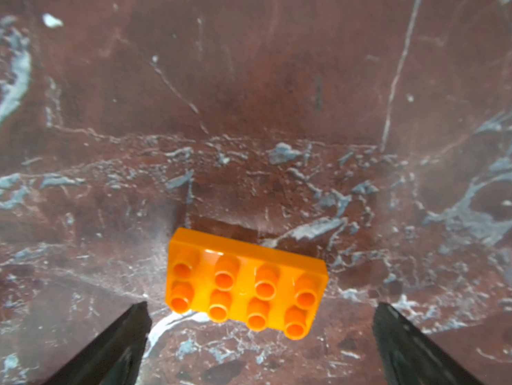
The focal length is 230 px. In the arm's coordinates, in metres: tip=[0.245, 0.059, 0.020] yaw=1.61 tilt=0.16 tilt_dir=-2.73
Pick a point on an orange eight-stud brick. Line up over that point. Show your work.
Orange eight-stud brick: at (245, 280)
Spot straight below the gripper: (261, 314)
Error right in the picture ~ -0.006 m
Error up in the picture ~ 0.015 m
Picture right, in the arm's axes = (cos(yaw), sin(yaw)) = (cos(1.61), sin(1.61)) = (-0.039, 0.999)
Picture up, in the arm's axes = (-sin(yaw), cos(yaw)) = (-0.999, -0.039)
Move = error right * picture right + error up * picture up = -0.006 * (-0.039, 0.999) + 0.015 * (-0.999, -0.039) = (-0.015, -0.007) m
Goal = tip + move = (0.245, 0.059) + (-0.015, -0.007) = (0.230, 0.052) m
Length of the move = sqrt((-0.015)**2 + (-0.007)**2) = 0.017 m
Lined up before moving (within 0.02 m)? 0.017 < 0.02, so yes
